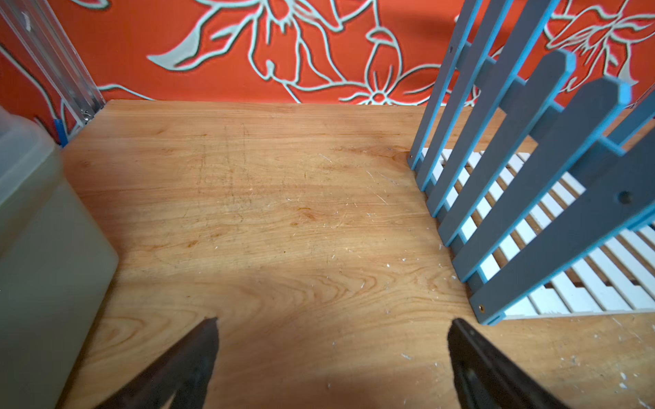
Query: Determine whether the shelf located at column 532, row 159 is located at a distance greater than 0.06 meters from the camera. Write 1 for yes and 0 for no.
Result: 1
Query: Ranking pixel column 489, row 80 and pixel column 188, row 346 by distance from the camera, which comes out farther?
Result: Pixel column 489, row 80
Query: Tell me the distance from the viewpoint to pixel column 404, row 183. A rough figure will do.
Result: 0.30 meters
Query: Which is nearest the camera out of pixel column 277, row 72 and pixel column 180, row 361?
Result: Pixel column 180, row 361
Query: please estimate depth for pixel column 578, row 35
A rough figure will do.
Result: 0.43 meters
